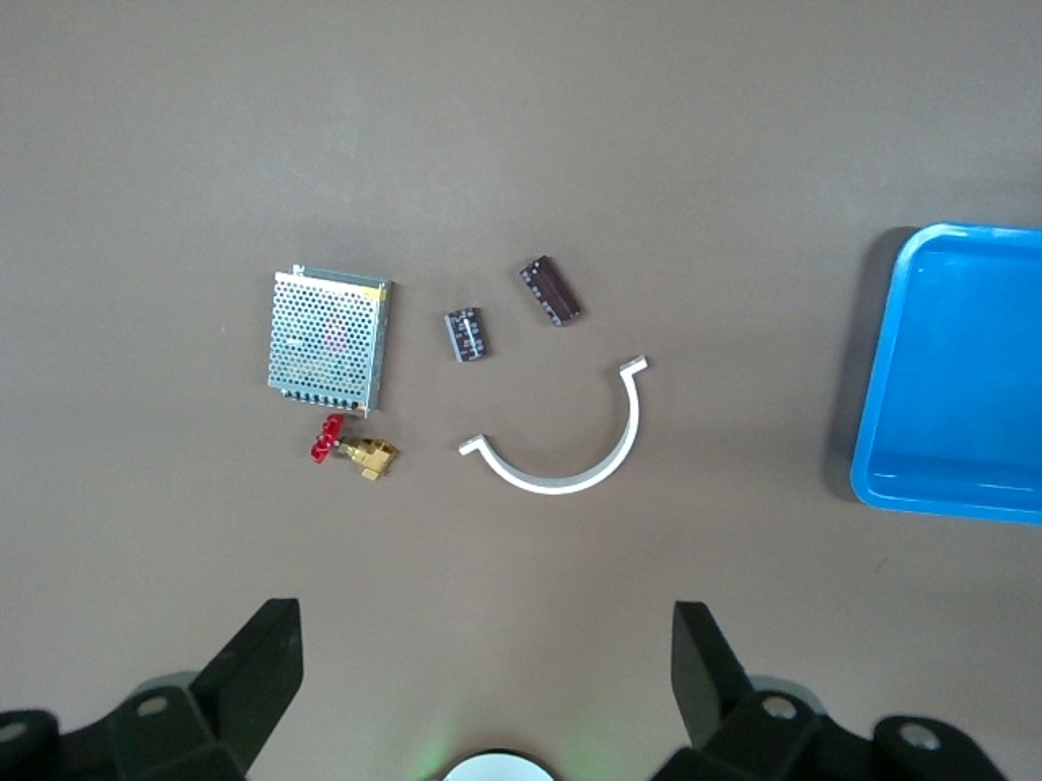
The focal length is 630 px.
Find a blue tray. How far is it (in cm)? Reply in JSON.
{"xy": [950, 438], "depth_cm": 60.5}
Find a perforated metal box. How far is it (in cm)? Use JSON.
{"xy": [328, 313], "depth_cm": 58.1}
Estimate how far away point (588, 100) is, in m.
0.560
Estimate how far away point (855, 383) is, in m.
0.601
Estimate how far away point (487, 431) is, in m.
0.634
